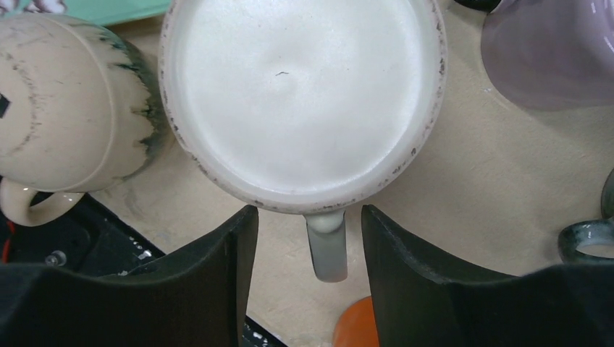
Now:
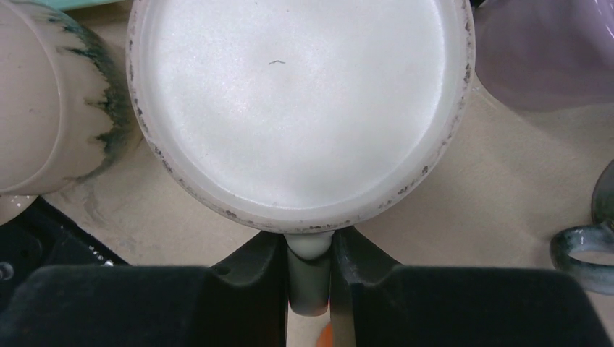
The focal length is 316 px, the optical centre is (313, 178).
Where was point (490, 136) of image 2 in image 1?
[501, 135]
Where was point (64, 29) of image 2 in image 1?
[113, 46]
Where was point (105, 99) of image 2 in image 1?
[147, 107]
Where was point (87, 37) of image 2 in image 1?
[130, 52]
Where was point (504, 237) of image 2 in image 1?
[514, 231]
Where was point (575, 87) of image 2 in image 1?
[580, 91]
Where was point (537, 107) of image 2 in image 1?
[547, 107]
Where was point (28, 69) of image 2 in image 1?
[86, 84]
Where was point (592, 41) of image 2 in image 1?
[592, 52]
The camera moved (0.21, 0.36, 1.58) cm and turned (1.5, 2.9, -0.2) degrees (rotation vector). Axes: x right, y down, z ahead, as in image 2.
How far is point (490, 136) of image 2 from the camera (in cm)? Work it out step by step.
Match in image 1: (501, 135)
Lens distortion: small
Without the rotation = (501, 135) rotated by (-1.5, -2.9, 0.2) degrees = (480, 145)
Parallax in x = 480 − 490 = -10 px
Pixels from centre = 480 − 313 = 167 px
Depth = (focal length × move right − pixels from centre × move ahead) / parallax = (316 × 0.21 − 167 × 1.58) / (-10) = (66.36 − 263.86) / (-10) = -197.5 / (-10) = 19.8 cm
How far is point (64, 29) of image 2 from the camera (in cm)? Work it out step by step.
Match in image 1: (113, 46)
Lens distortion: small
Without the rotation = (113, 46) rotated by (-1.5, -2.9, 0.2) degrees = (93, 51)
Parallax in x = 93 − 64 = 29 px
Pixels from centre = 93 − 313 = -220 px
Depth = (focal length × move right − pixels from centre × move ahead) / parallax = (316 × 0.21 − (-220) × 1.58) / 29 = (66.36 − (-347.6)) / 29 = 413.96 / 29 = 14.3 cm
